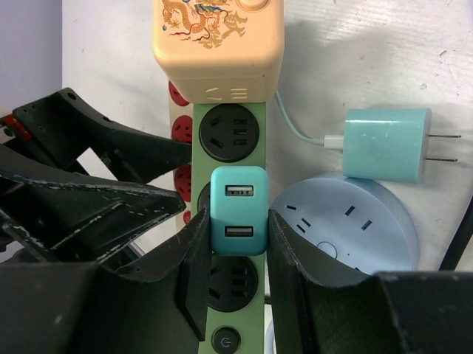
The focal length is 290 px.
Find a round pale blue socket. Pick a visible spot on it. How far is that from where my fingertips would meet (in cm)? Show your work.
Where the fingertips would meet: at (239, 216), depth ≈ 14.9 cm
Round pale blue socket: at (347, 222), depth ≈ 17.9 cm
Ahead = object depth - fingertip depth = 17.9 - 14.9 = 3.0 cm
Right of the fingertips ≈ 6.7 cm
Down from the fingertips ≈ 0.7 cm
Straight-line distance = √(ahead² + right² + down²) = √(3.0² + 6.7² + 0.7²) = 7.4 cm
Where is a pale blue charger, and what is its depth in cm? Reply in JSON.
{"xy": [386, 144], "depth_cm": 16.1}
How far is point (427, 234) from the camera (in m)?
0.178
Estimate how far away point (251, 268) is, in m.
0.170
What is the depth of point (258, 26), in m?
0.117
